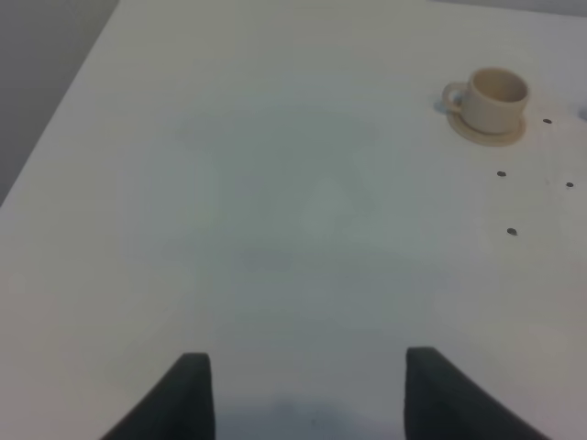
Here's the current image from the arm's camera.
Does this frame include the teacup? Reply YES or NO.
YES
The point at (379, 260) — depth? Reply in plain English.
36.6 centimeters or so.
